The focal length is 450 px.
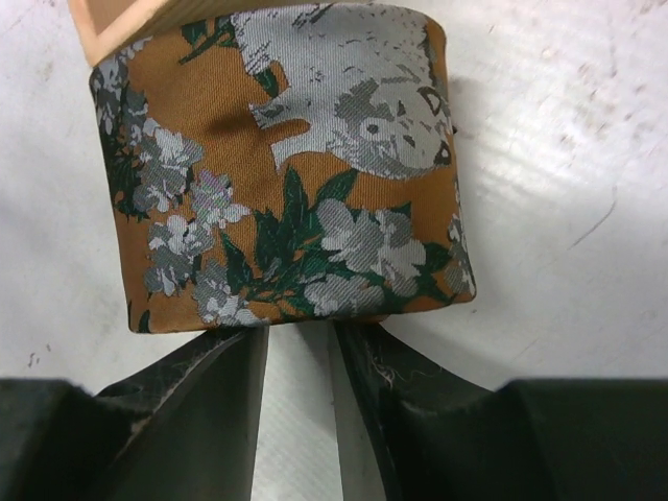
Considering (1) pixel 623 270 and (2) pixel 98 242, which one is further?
(2) pixel 98 242

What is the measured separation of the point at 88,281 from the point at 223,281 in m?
0.139

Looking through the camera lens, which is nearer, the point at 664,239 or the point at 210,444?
the point at 210,444

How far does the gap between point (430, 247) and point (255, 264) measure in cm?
3.7

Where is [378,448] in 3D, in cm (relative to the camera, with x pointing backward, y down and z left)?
(-6.8, 2.9, -0.7)

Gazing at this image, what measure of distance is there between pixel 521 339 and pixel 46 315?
0.213m

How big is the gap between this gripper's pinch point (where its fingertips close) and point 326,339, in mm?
17

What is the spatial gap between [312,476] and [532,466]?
145 millimetres

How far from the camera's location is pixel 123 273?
11.4 centimetres

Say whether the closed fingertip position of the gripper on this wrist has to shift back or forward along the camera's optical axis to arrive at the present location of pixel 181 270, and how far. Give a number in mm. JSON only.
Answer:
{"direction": "back", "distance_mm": 48}

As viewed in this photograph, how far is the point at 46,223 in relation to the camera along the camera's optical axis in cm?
21.3

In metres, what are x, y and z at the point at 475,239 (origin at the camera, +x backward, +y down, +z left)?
(-0.136, -0.003, -0.041)

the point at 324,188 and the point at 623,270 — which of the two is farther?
the point at 623,270

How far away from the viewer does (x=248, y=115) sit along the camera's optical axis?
9.6 cm

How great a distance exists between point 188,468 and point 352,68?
7.9 cm

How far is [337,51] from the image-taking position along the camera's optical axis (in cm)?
9.4

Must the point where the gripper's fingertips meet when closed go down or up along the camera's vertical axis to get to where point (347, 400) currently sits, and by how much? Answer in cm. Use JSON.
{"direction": "down", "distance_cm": 1.9}

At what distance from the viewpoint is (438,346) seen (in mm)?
141

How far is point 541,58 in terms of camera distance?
12.8 centimetres

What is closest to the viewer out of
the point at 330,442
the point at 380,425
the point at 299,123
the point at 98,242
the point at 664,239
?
the point at 380,425

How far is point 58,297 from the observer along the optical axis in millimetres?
211

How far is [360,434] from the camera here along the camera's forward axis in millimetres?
88

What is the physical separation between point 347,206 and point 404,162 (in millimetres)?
15

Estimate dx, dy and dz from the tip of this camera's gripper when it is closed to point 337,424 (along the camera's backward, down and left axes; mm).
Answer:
(-1, 39, -13)

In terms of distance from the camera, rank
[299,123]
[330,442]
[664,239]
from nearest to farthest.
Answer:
[299,123], [664,239], [330,442]

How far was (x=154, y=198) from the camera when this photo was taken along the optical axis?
104mm

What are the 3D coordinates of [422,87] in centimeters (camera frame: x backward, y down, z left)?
(-10.0, -3.6, -1.9)
